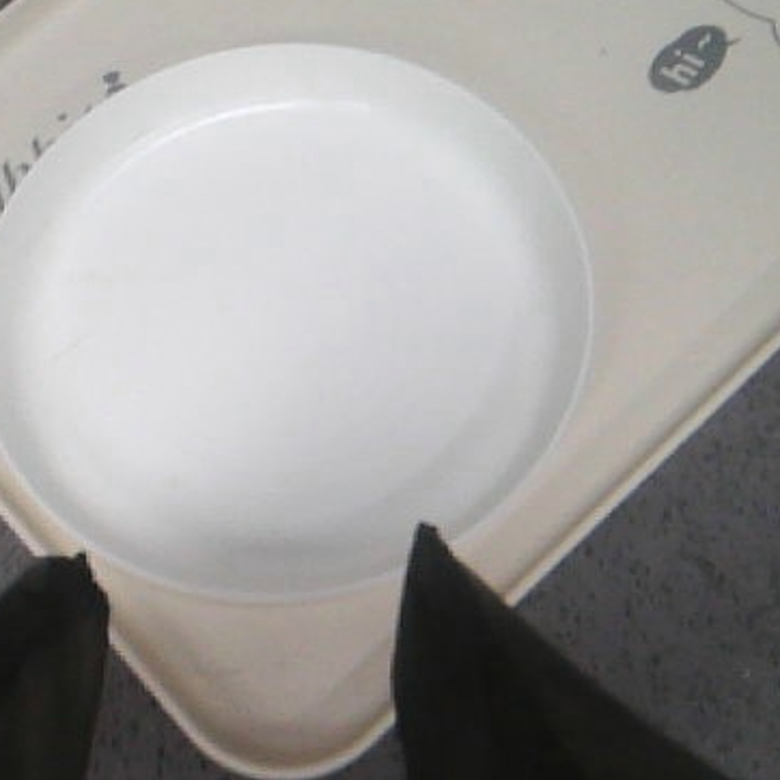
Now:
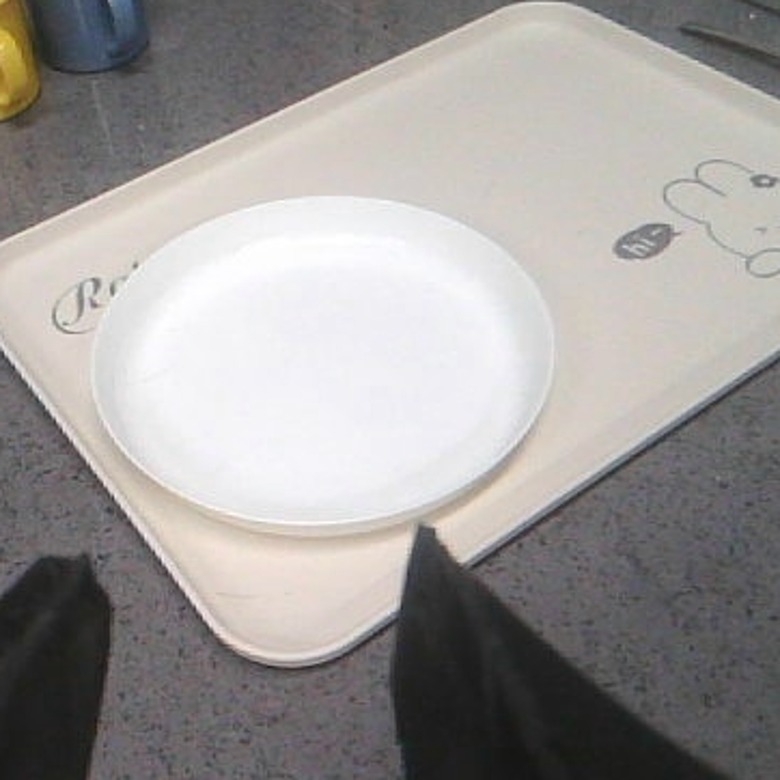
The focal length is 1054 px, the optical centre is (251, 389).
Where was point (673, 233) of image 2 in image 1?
[727, 42]
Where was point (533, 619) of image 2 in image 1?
[587, 665]
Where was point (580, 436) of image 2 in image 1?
[625, 387]
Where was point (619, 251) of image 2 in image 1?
[656, 78]
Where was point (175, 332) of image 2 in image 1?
[81, 279]
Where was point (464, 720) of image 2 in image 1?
on the gripper
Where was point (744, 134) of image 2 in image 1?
out of view
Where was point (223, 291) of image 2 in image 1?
[134, 204]
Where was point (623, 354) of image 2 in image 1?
[671, 249]
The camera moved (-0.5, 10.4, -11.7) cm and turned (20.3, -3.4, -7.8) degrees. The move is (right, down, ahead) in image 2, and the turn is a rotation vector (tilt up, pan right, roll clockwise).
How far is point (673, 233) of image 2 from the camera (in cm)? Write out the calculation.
In image 1: (727, 42)
Lens distortion: small
Without the rotation = (727, 42) rotated by (-20.3, 3.4, 7.8) degrees = (801, 492)
Parallax in y = 492 - 233 = 259 px
Pixels from centre = 492 - 389 = 103 px
Depth = (focal length · move down - pixels from centre · move ahead) / parallax = (1054 · 10.4 - 103 · (-11.7)) / 259 = (10961.6 - (-1205.1)) / 259 = 12166.7 / 259 = 47.0 cm
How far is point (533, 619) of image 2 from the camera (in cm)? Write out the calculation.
In image 1: (587, 665)
Lens distortion: small
Without the rotation = (587, 665) rotated by (-20.3, 3.4, 7.8) degrees = (652, 1200)
Parallax in y = 1200 - 619 = 581 px
Pixels from centre = 1200 - 389 = 811 px
Depth = (focal length · move down - pixels from centre · move ahead) / parallax = (1054 · 10.4 - 811 · (-11.7)) / 581 = (10961.6 - (-9488.7)) / 581 = 20450.3 / 581 = 35.2 cm
